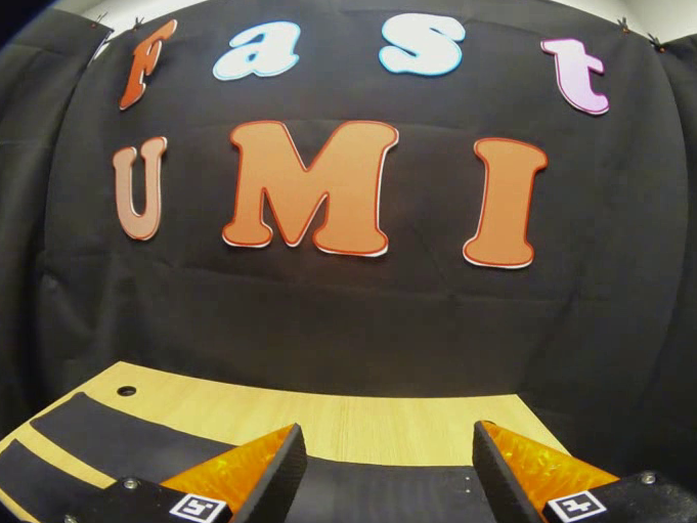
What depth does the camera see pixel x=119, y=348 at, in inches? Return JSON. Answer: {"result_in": 30.7}
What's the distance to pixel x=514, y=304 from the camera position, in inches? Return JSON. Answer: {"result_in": 24.8}
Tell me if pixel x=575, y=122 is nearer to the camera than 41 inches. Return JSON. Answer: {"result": true}
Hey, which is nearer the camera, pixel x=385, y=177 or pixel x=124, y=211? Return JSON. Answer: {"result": "pixel x=385, y=177"}
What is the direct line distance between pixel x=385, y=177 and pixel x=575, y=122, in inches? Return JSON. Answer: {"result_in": 19.1}
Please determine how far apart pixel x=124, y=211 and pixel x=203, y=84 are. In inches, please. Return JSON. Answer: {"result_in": 16.3}
